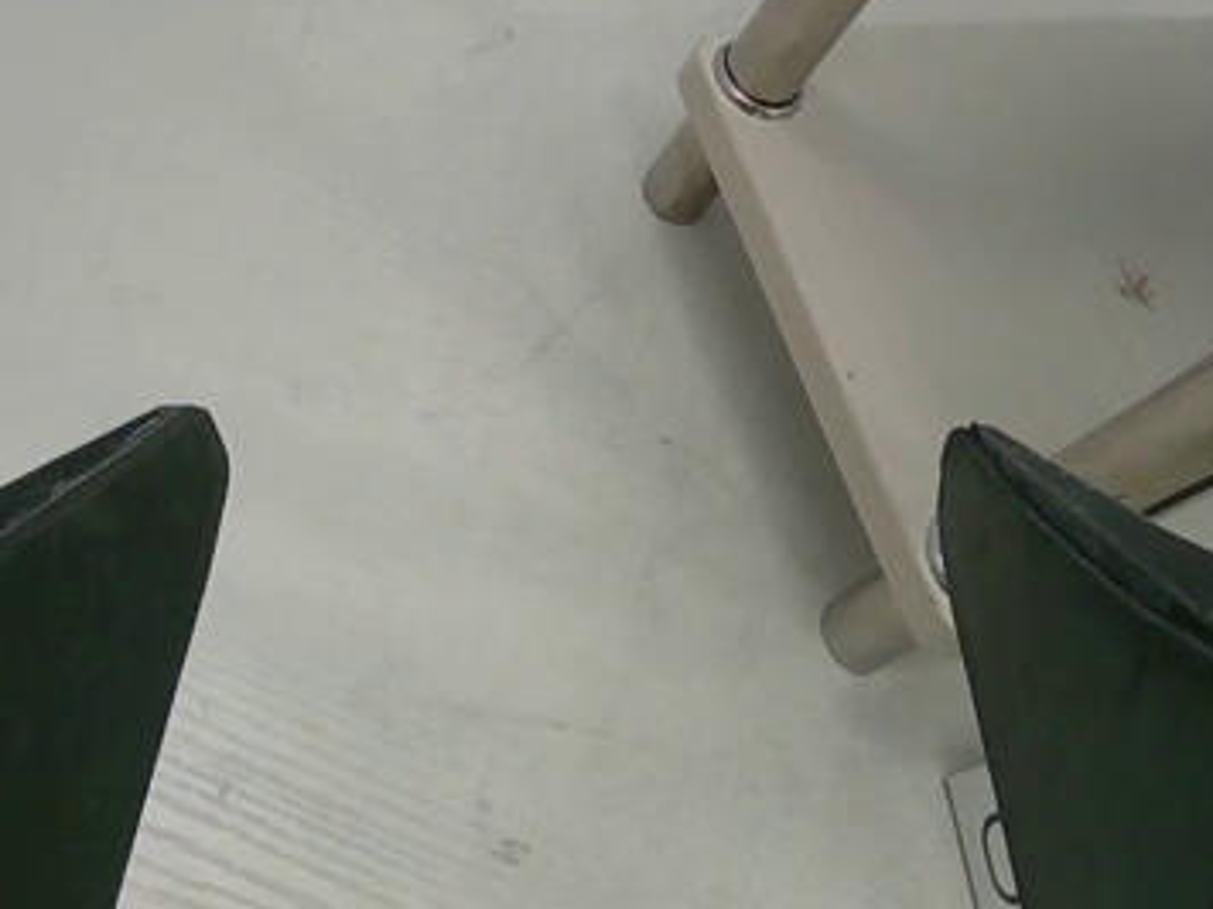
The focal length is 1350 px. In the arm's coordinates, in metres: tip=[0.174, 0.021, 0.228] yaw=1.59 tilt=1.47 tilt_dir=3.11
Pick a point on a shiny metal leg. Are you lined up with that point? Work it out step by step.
Shiny metal leg: pixel (859, 623)
Going straight down, the gripper lands at: (267, 821)
Error right in the image ≈ 0.157 m
Error up in the image ≈ 0.064 m
Image right, in the arm's axes = (cos(yaw), sin(yaw)) = (cos(1.59), sin(1.59)) = (-0.019, 1.000)
Image up, in the arm's axes = (-sin(yaw), cos(yaw)) = (-1.000, -0.019)
Move = error right × image right + error up × image up = 0.157 × (-0.019, 1.000) + 0.064 × (-1.000, -0.019) = (-0.067, 0.156) m
New position = tip + move = (0.174, 0.021) + (-0.067, 0.156) = (0.107, 0.177) m
Distance to move = √((-0.067)² + 0.156²) = 0.170 m
Lined up (within 0.02 m)? 0.170 ≥ 0.02, so no
